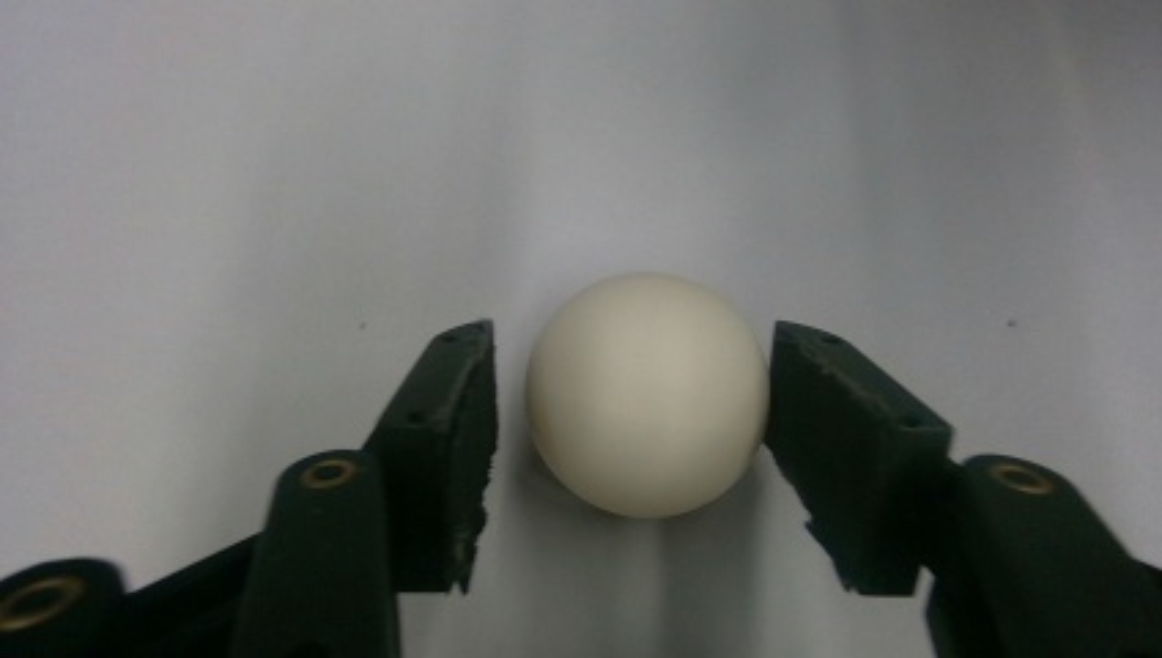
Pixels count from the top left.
Estimate the camera's range to the ball. 81 millimeters
Would you mind estimating how wide the ball is? 33 millimeters
